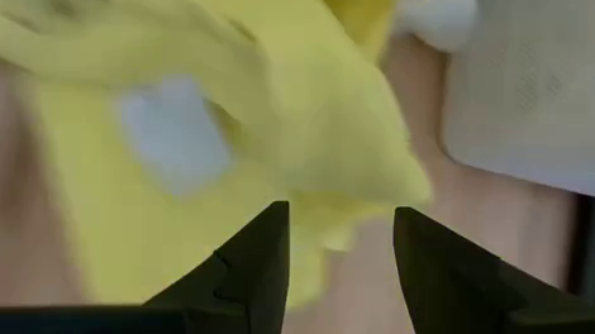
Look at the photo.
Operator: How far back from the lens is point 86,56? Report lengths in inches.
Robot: 5.8 in
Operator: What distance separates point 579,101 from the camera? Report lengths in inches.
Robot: 7.4 in
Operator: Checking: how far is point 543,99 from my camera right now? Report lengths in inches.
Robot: 8.0 in
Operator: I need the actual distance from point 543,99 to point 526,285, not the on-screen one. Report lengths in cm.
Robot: 17.4 cm
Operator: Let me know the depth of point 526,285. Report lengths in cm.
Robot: 6.5 cm
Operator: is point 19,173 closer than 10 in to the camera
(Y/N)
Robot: Y
